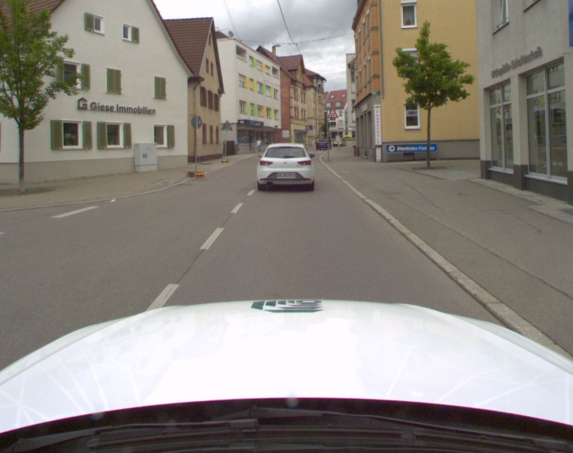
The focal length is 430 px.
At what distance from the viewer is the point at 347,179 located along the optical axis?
16281mm

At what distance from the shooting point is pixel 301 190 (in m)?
13.2

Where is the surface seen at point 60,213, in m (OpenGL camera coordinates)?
(-5.00, 0.32, -9.59)

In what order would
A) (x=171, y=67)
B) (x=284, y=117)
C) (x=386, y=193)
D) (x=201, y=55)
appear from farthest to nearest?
(x=284, y=117) > (x=201, y=55) > (x=171, y=67) > (x=386, y=193)

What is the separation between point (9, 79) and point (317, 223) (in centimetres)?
1160

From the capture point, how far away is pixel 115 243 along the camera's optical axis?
6.57m

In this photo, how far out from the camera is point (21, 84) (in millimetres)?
13237

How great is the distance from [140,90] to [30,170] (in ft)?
21.7

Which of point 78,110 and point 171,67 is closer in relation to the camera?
point 78,110

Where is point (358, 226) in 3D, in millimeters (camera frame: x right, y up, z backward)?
(1287, 42, -7790)

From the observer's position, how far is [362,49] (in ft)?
98.6

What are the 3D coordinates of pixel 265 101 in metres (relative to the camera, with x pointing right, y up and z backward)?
(-2.86, 16.49, -55.67)

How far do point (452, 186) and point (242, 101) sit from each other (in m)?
39.2

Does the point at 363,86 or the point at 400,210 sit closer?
the point at 400,210

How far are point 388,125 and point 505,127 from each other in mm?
14191

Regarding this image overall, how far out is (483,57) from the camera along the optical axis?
13.0 metres

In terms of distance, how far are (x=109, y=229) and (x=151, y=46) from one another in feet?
53.6

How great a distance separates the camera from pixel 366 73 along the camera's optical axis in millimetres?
29558

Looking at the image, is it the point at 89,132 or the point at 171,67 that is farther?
the point at 171,67

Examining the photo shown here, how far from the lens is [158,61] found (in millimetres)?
21174

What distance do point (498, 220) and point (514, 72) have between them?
18.2 feet

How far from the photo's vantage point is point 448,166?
19592mm

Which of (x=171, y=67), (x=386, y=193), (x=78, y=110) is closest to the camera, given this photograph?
(x=386, y=193)
